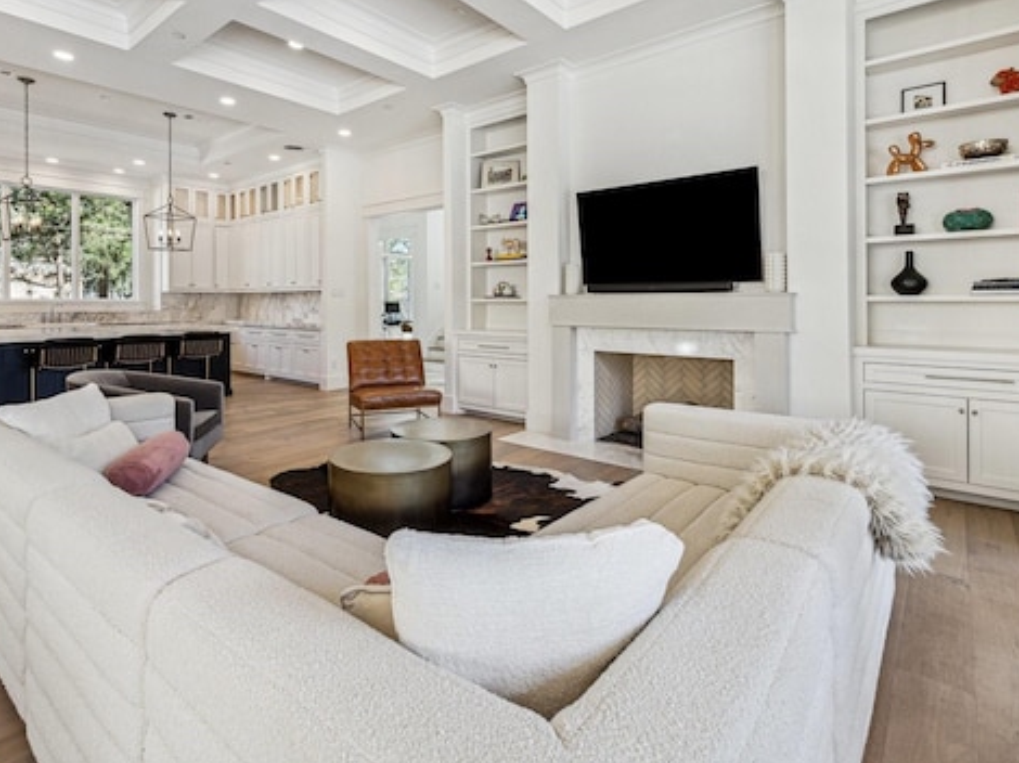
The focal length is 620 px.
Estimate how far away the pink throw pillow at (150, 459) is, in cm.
233.2
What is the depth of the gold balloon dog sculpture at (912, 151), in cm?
375.4
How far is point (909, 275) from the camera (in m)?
3.71
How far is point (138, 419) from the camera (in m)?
2.89
